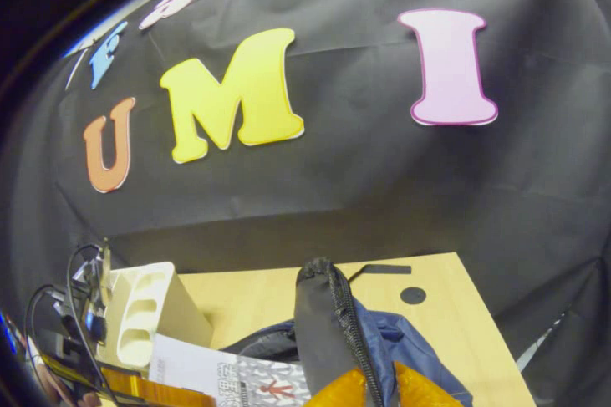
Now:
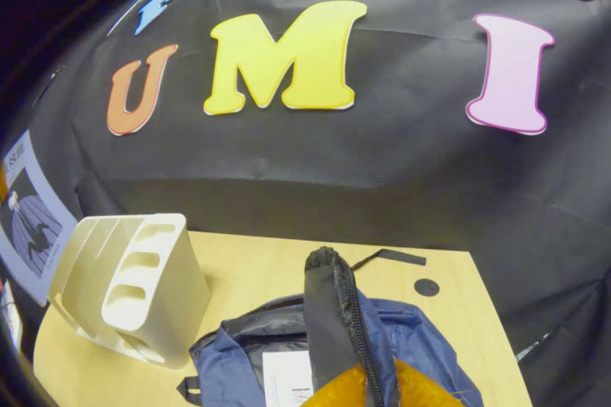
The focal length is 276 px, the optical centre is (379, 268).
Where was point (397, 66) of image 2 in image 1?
[335, 85]
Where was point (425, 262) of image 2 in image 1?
[410, 270]
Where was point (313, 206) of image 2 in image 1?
[293, 234]
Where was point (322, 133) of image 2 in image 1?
[282, 163]
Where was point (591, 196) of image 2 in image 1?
[566, 174]
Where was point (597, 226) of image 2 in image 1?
[581, 204]
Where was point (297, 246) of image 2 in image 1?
[285, 274]
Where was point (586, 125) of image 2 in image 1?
[542, 101]
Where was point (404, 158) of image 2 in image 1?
[364, 173]
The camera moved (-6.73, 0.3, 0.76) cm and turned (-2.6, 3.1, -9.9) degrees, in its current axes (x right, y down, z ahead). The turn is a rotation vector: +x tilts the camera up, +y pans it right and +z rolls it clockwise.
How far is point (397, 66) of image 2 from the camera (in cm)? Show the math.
Same point in image 1: (335, 85)
Lens distortion: too large to triangulate
Estimated depth ~ 38.1 cm
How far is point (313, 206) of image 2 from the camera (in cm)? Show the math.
Same point in image 1: (293, 234)
Lens distortion: too large to triangulate
Estimated depth ~ 60.4 cm
